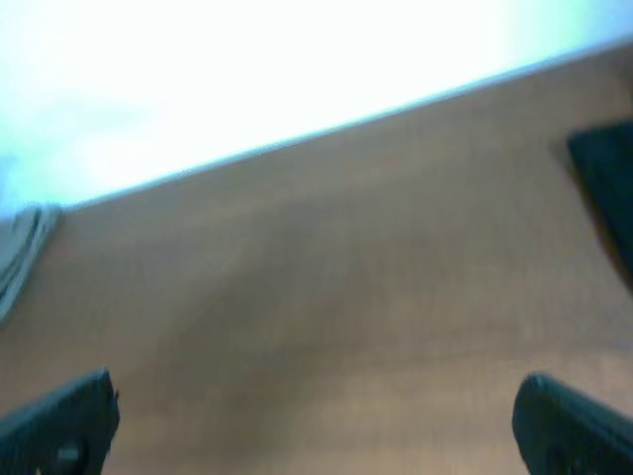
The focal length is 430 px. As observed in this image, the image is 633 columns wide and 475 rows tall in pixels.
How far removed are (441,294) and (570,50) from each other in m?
0.42

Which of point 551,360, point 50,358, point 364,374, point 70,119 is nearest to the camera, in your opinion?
point 551,360

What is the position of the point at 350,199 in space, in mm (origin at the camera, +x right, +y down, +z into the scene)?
(44, -49, 560)

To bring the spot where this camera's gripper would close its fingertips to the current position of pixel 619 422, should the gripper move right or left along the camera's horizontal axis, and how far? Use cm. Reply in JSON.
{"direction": "right", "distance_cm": 4.9}

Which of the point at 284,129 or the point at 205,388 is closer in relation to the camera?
the point at 205,388

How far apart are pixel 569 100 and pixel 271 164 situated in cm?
41.7

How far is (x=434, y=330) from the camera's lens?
1.332ft

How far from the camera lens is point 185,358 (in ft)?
1.60

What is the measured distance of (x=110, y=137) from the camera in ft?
2.33

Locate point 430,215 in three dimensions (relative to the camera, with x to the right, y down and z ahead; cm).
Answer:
(13.2, -2.5, 49.6)

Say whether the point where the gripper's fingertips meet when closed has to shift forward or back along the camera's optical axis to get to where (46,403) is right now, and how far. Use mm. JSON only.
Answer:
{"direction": "back", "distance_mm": 22}

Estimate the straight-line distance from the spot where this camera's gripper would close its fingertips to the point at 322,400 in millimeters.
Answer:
327

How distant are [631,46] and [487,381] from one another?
50.4 centimetres

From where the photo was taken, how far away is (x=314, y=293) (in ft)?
1.58

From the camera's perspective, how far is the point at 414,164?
0.56m

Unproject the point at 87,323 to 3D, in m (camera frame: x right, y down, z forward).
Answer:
(-0.315, 0.119, 0.585)

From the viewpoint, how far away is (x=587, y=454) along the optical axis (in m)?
0.07

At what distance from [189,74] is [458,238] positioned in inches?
17.54

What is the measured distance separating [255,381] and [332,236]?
19.3 cm

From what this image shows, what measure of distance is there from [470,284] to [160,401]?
1.147 feet

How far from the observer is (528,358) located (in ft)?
1.18

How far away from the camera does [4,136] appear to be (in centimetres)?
71.3

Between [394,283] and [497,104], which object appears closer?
[394,283]

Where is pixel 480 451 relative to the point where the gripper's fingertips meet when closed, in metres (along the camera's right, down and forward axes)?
(0.127, 0.131, 0.235)

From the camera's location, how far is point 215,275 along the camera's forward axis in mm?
558

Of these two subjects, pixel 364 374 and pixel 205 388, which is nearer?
pixel 364 374

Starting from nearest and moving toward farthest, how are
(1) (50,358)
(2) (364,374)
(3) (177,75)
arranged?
1. (2) (364,374)
2. (1) (50,358)
3. (3) (177,75)
